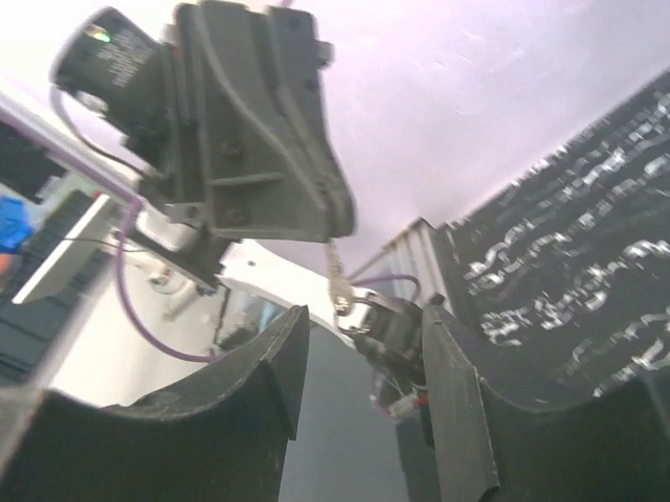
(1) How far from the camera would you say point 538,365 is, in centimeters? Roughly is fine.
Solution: 49 cm.
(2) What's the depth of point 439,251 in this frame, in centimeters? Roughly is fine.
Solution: 74 cm.
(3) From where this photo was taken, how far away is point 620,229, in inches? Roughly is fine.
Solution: 20 in.
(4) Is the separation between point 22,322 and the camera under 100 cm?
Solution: Nope.
